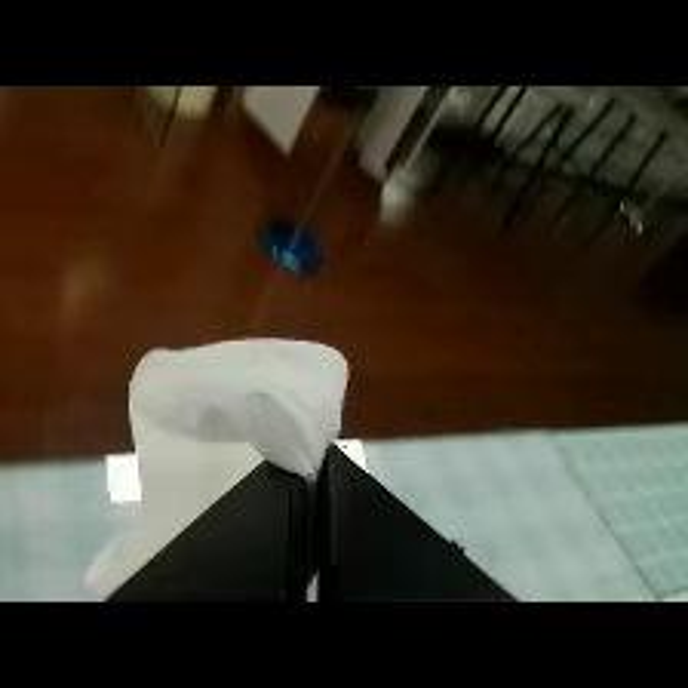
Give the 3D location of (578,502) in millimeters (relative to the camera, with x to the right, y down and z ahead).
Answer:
(353, 200, 1008)

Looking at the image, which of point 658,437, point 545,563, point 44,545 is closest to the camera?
point 44,545

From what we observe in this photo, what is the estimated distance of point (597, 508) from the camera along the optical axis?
101.9 centimetres

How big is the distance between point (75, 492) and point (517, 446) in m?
0.608

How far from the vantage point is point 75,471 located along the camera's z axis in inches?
27.06

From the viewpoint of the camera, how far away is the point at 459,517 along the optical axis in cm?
88.1

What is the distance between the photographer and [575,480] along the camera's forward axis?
3.404 feet

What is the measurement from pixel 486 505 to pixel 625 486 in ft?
0.962

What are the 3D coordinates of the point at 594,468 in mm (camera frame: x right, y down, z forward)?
(400, 165, 1078)

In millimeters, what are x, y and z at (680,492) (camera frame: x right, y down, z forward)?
(557, 213, 1142)

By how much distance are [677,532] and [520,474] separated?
0.922 ft

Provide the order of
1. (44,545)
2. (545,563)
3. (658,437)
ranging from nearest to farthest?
(44,545), (545,563), (658,437)

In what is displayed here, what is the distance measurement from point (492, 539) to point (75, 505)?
1.601 ft

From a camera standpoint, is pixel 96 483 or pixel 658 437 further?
pixel 658 437

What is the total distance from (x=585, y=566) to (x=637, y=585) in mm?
85

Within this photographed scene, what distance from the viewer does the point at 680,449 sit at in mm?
1231

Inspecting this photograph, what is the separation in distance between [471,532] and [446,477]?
0.247 ft

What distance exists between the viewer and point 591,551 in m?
0.952

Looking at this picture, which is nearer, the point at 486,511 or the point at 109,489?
the point at 109,489

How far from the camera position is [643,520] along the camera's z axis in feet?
3.446

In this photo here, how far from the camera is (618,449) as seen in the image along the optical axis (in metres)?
1.141

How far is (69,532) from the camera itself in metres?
0.648
